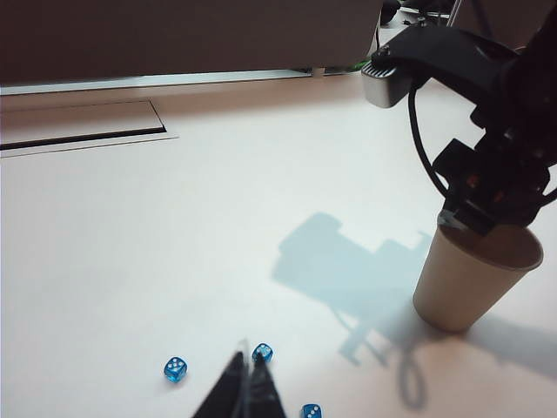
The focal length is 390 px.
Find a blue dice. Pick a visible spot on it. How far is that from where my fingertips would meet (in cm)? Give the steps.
Where the fingertips would meet: pixel (247, 368), depth: about 9.5 cm
Blue dice: pixel (175, 368), depth: about 26.8 cm
Ahead = object depth - fingertip depth = 26.8 - 9.5 = 17.3 cm
Right of the fingertips: about -6.5 cm
Down from the fingertips: about 6.9 cm
Straight-line distance = sqrt(ahead^2 + right^2 + down^2) = sqrt(17.3^2 + (-6.5)^2 + 6.9^2) = 19.7 cm
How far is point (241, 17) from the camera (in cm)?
59.7
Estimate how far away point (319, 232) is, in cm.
41.2
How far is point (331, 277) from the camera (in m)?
0.366
